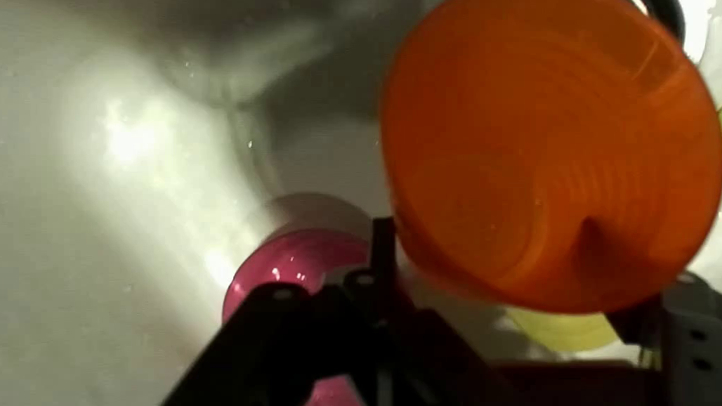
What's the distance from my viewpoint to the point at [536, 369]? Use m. 0.094 m
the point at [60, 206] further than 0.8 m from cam nope
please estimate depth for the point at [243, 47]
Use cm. 33.3 cm
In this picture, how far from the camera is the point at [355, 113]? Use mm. 336 mm
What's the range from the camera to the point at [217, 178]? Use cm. 35.2 cm
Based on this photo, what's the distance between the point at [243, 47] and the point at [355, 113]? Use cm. 8.2 cm
